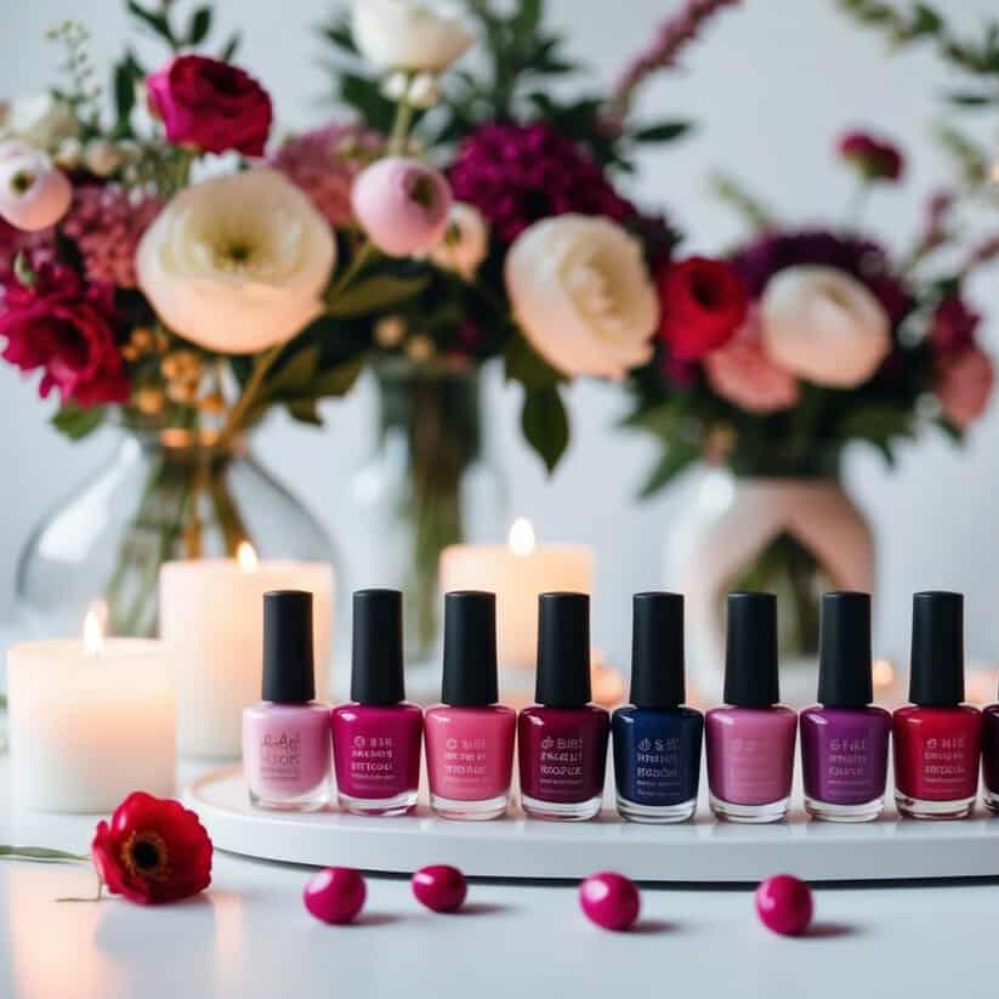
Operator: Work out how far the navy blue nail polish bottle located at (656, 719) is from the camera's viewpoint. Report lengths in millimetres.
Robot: 878 millimetres
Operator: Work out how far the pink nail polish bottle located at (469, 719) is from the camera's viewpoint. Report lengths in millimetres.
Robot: 885 millimetres
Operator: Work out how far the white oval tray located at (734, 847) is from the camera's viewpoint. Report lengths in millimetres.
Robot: 859 millimetres
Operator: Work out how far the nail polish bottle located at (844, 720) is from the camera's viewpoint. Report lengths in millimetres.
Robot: 882 millimetres
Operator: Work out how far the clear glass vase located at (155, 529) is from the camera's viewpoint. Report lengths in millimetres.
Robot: 1117 millimetres
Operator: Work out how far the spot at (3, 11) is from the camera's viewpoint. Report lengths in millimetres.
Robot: 1486 millimetres
